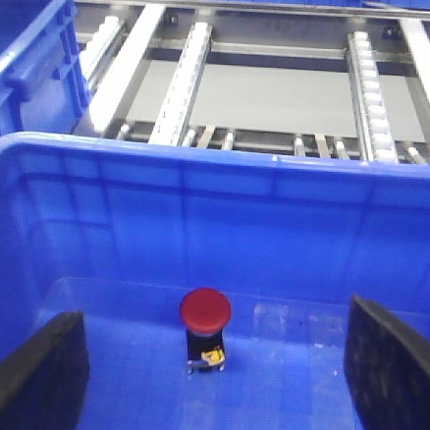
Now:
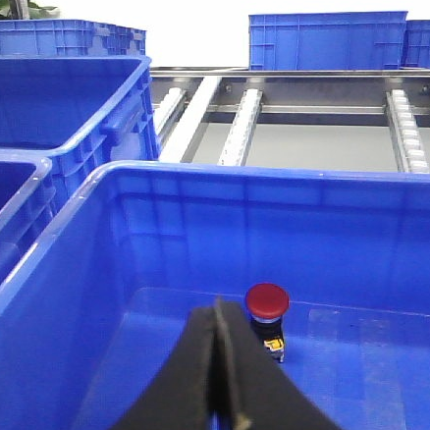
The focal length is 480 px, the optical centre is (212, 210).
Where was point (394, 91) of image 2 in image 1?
[356, 34]
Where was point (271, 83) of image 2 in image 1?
[222, 17]
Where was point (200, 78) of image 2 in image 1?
[141, 6]
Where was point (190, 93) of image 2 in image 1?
[130, 24]
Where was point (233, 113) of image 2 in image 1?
[178, 50]
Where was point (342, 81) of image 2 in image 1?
[300, 19]
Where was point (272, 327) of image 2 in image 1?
[210, 339]
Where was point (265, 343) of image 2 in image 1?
[203, 355]
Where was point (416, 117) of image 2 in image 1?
[378, 64]
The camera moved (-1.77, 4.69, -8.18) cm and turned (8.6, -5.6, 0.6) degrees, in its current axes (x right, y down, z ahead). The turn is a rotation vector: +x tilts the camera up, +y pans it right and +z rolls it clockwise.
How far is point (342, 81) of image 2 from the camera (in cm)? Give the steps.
Match in image 1: (300, 19)
Lens distortion: small
Without the rotation = (300, 19) rotated by (-8.6, 5.6, -0.6) degrees = (343, 94)
Parallax in y = 94 - 81 = 13 px
Pixels from centre = 94 - 210 = -116 px
Depth = (focal length * move down - pixels from centre * move ahead) / parallax = (480 * 4.69 - (-116) * (-8.18)) / 13 = (2251.2 - 948.88) / 13 = 1302.32 / 13 = 100.2 cm
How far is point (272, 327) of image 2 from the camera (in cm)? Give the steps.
Match in image 1: (210, 339)
Lens distortion: small
Without the rotation = (210, 339) rotated by (-8.6, 5.6, -0.6) degrees = (260, 421)
Parallax in y = 421 - 327 = 94 px
Pixels from centre = 421 - 210 = 211 px
Depth = (focal length * move down - pixels from centre * move ahead) / parallax = (480 * 4.69 - 211 * (-8.18)) / 94 = (2251.2 - (-1725.98)) / 94 = 3977.18 / 94 = 42.3 cm
